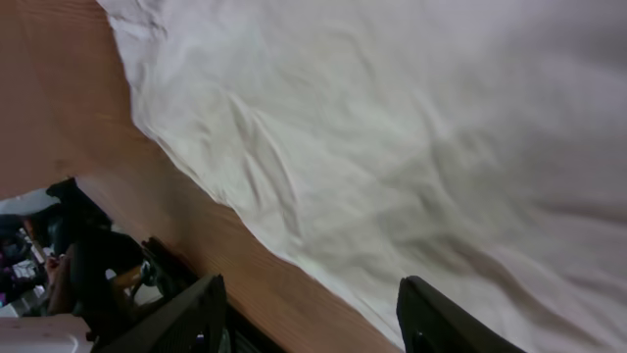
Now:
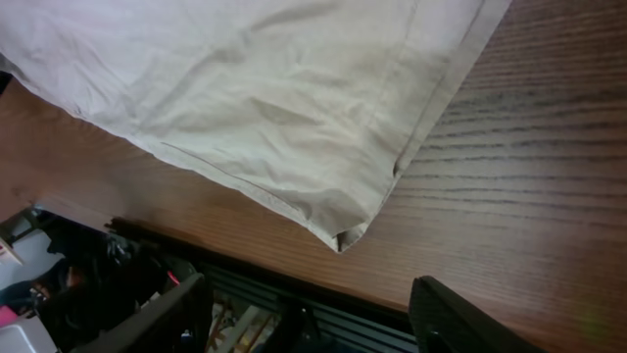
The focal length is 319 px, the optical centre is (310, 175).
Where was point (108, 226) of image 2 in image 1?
[144, 244]
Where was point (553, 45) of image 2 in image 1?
out of view
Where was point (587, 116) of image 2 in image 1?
out of view
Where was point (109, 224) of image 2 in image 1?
[146, 241]
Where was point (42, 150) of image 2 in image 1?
[106, 149]
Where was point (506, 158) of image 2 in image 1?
out of view
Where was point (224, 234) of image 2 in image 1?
[273, 319]
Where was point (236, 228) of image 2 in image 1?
[290, 323]
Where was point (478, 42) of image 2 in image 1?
out of view
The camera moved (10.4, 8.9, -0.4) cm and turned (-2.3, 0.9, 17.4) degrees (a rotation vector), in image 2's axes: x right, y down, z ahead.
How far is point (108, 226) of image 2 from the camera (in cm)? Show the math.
Same point in image 1: (144, 244)
Lens distortion: small
With the camera's turn undone = (144, 244) rotated by (2.3, -0.9, -17.4) degrees = (166, 278)
Disparity in x = 166 − 108 = 58 px
Pixels from centre = 166 − 310 = -144 px
Depth = (focal length × move right − pixels from centre × move ahead) ÷ disparity = (319 × 10.4 − (-144) × (-0.4)) ÷ 58 = (3317.6 − 57.6) ÷ 58 = 3260 ÷ 58 = 56.2 cm
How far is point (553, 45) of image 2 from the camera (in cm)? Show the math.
Same point in image 1: out of view, so can't triangulate
Estimated depth ≈ 13.6 cm
